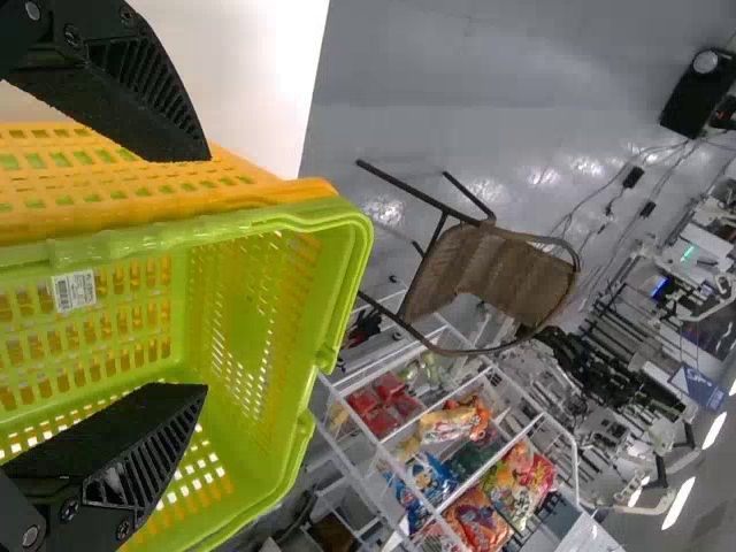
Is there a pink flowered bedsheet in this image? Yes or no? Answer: no
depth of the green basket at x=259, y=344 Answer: around 389 mm
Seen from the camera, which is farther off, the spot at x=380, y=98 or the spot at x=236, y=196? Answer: the spot at x=380, y=98
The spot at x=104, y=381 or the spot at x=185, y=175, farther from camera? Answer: the spot at x=104, y=381
